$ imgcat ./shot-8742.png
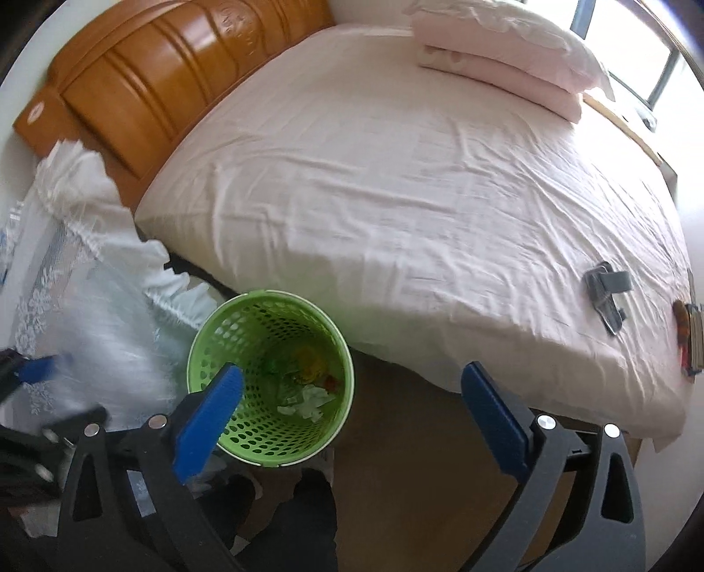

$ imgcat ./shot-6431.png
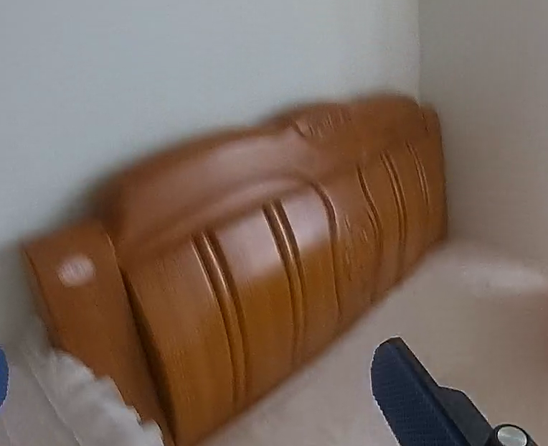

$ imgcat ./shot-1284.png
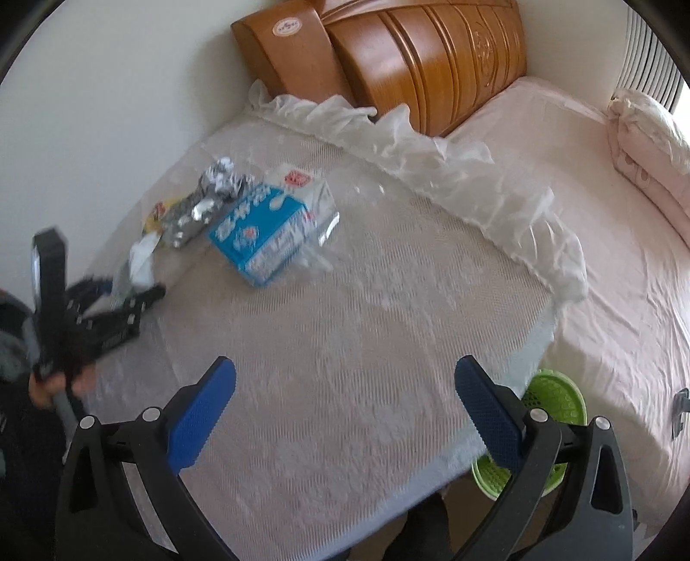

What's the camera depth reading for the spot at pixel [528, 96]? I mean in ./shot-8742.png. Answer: 0.605 metres
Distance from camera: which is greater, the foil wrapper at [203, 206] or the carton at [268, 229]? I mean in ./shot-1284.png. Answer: the foil wrapper
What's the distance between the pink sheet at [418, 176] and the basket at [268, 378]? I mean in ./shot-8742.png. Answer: 0.541 metres
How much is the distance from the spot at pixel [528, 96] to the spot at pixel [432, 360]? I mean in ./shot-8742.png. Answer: 0.935 metres
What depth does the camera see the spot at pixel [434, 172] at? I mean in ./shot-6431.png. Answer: 1.523 metres
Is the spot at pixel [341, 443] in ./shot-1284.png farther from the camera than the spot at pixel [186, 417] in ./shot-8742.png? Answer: yes
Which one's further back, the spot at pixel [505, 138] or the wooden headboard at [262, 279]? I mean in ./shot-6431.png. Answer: the spot at pixel [505, 138]
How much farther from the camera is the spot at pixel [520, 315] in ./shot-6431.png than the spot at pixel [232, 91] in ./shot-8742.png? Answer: 0.511 metres
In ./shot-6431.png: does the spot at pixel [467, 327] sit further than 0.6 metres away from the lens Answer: yes
